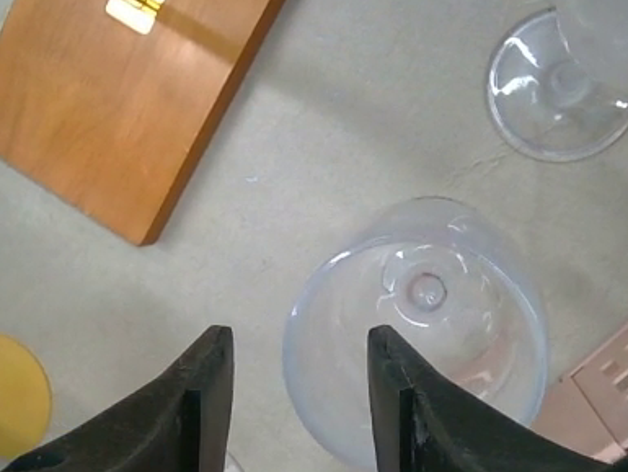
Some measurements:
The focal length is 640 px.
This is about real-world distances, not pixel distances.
Quick check: how far is the spot at pixel (74, 425) from the spot at pixel (411, 74)?
Answer:
Around 26.6 cm.
distance camera the spot at pixel (335, 435)
Answer:
It's 15.0 cm away.
Estimate how far from the lens the spot at pixel (377, 152) is.
Answer:
It's roughly 31.6 cm from the lens.
Say which is more distant from the camera: the spot at pixel (216, 415) or the spot at pixel (129, 351).
Answer:
The spot at pixel (129, 351) is more distant.
Taking 50 cm as the threshold, is the spot at pixel (410, 209) beyond it from the camera? Return a boolean.
Answer:
False
Say how far the spot at pixel (335, 435) is from the spot at pixel (410, 209).
Answer:
Somewhere around 17.7 cm.
i need the depth for the spot at pixel (411, 74)
Answer:
Depth: 31.0 cm.
What's the camera's distance to the spot at pixel (74, 425)?
Answer:
That's 36.0 cm.
